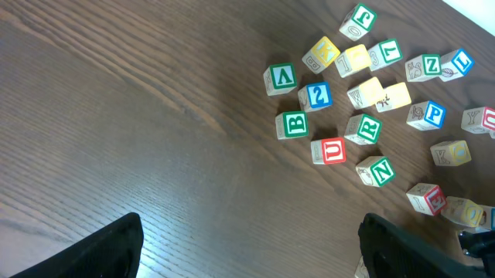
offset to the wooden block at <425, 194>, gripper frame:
Right by 231 millimeters; down by 136 millimeters; forward by 191 millimeters.
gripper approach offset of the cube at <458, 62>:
294 millimeters.
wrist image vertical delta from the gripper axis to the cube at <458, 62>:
Up by 16 millimeters.
